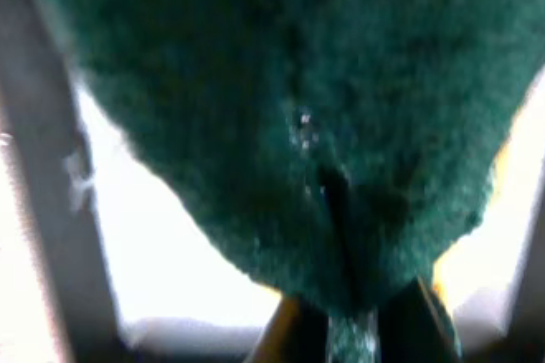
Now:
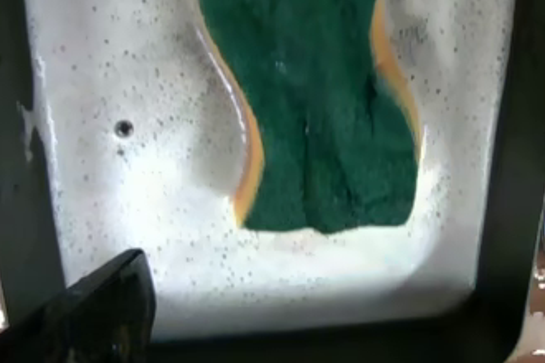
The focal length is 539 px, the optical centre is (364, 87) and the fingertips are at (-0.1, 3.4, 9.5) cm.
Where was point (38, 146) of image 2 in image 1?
[87, 211]
